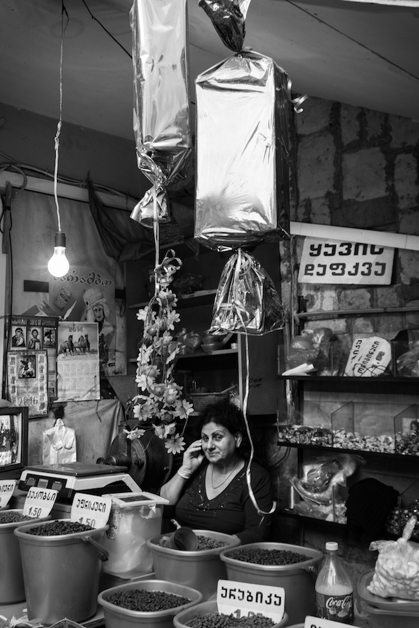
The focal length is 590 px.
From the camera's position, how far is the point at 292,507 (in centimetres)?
327

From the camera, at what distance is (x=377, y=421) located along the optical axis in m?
3.16

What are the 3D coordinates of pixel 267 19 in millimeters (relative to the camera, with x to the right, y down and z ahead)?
(187, -948, 1877)

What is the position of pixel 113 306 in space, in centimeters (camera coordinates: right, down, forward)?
(-72, -5, 439)

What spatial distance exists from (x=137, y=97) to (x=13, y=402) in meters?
2.55

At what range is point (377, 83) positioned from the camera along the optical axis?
2.42m

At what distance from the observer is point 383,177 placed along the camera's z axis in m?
3.27

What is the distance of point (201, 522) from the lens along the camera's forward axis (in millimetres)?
2980

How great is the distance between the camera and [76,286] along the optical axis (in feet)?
13.7

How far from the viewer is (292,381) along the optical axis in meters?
3.50

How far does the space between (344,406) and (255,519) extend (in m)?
0.83

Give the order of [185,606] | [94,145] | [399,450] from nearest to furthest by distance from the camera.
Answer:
1. [185,606]
2. [399,450]
3. [94,145]

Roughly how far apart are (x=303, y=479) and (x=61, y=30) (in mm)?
2646

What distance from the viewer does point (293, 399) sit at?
348 centimetres

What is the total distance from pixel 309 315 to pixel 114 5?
1.92 m

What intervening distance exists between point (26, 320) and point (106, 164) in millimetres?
1411

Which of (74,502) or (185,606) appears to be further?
(74,502)

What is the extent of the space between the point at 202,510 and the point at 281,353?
1138mm

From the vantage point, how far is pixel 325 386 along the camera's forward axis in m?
3.40

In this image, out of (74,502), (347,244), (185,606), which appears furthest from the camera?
(347,244)

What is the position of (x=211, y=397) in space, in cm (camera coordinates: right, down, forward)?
(2, 53, 379)

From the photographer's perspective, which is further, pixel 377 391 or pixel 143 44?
pixel 377 391

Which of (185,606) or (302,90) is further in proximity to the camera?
(302,90)
